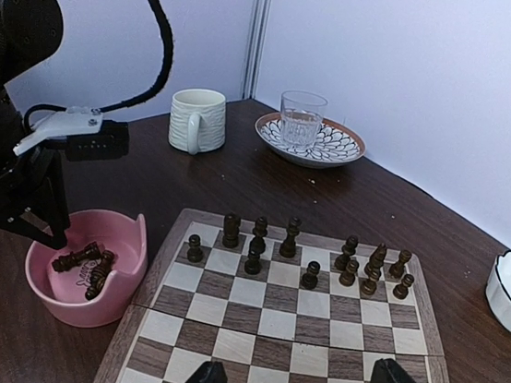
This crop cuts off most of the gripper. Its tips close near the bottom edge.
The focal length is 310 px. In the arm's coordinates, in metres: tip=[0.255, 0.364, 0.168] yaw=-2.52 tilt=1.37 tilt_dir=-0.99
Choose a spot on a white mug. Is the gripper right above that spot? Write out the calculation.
White mug: pixel (198, 110)
Going straight down, the gripper lands: below the picture
Gap right in the picture ≈ -0.142 m
Gap up in the picture ≈ 0.422 m
Picture right, in the arm's axes = (cos(yaw), sin(yaw)) = (cos(-2.52), sin(-2.52)) = (-0.813, -0.582)
Picture up, in the arm's axes = (-sin(yaw), cos(yaw)) = (0.582, -0.813)
Move = gap right × picture right + gap up × picture up = -0.142 × (-0.813, -0.582) + 0.422 × (0.582, -0.813) = (0.361, -0.260) m
Target = tip + move = (0.255, 0.364) + (0.361, -0.260) = (0.616, 0.104) m
Length of the move = √(0.361² + (-0.260)²) = 0.445 m
Lined up (within 0.02 m)? 0.445 ≥ 0.02, so no
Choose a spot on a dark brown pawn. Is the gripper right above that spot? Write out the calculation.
Dark brown pawn: pixel (401, 290)
Going straight down, the gripper lands: below the picture
Gap right in the picture ≈ 0.129 m
Gap up in the picture ≈ 0.154 m
Picture right, in the arm's axes = (cos(yaw), sin(yaw)) = (cos(-2.52), sin(-2.52)) = (-0.813, -0.582)
Picture up, in the arm's axes = (-sin(yaw), cos(yaw)) = (0.582, -0.813)
Move = gap right × picture right + gap up × picture up = 0.129 × (-0.813, -0.582) + 0.154 × (0.582, -0.813) = (-0.015, -0.200) m
Target = tip + move = (0.255, 0.364) + (-0.015, -0.200) = (0.240, 0.164) m
Length of the move = √((-0.015)² + (-0.200)²) = 0.201 m
Lined up (within 0.02 m)? 0.201 ≥ 0.02, so no
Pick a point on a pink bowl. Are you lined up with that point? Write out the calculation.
Pink bowl: pixel (120, 234)
Going straight down, the gripper lands: below the picture
Gap right in the picture ≈ -0.172 m
Gap up in the picture ≈ 0.189 m
Picture right, in the arm's axes = (cos(yaw), sin(yaw)) = (cos(-2.52), sin(-2.52)) = (-0.813, -0.582)
Picture up, in the arm's axes = (-sin(yaw), cos(yaw)) = (0.582, -0.813)
Move = gap right × picture right + gap up × picture up = -0.172 × (-0.813, -0.582) + 0.189 × (0.582, -0.813) = (0.250, -0.054) m
Target = tip + move = (0.255, 0.364) + (0.250, -0.054) = (0.505, 0.310) m
Length of the move = √(0.250² + (-0.054)²) = 0.256 m
Lined up (within 0.02 m)? 0.256 ≥ 0.02, so no
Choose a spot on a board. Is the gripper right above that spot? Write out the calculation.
Board: pixel (299, 350)
Going straight down, the gripper lands: below the picture
Gap right in the picture ≈ 0.024 m
Gap up in the picture ≈ 0.085 m
Picture right, in the arm's axes = (cos(yaw), sin(yaw)) = (cos(-2.52), sin(-2.52)) = (-0.813, -0.582)
Picture up, in the arm's axes = (-sin(yaw), cos(yaw)) = (0.582, -0.813)
Move = gap right × picture right + gap up × picture up = 0.024 × (-0.813, -0.582) + 0.085 × (0.582, -0.813) = (0.030, -0.083) m
Target = tip + move = (0.255, 0.364) + (0.030, -0.083) = (0.285, 0.281) m
Length of the move = √(0.030² + (-0.083)²) = 0.088 m
Lined up (within 0.02 m)? 0.088 ≥ 0.02, so no
